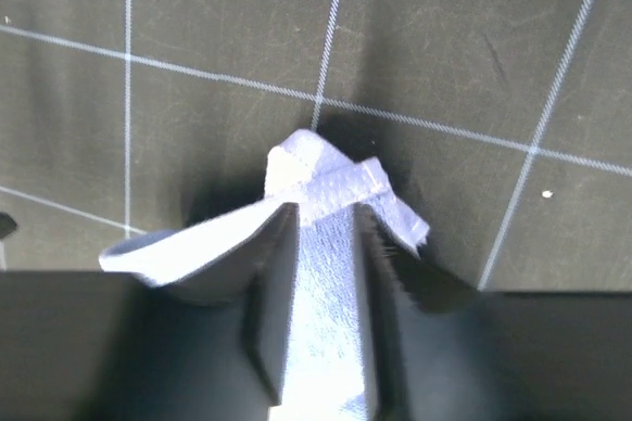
- range to the light blue towel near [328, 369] from gripper tips: 7.5 cm
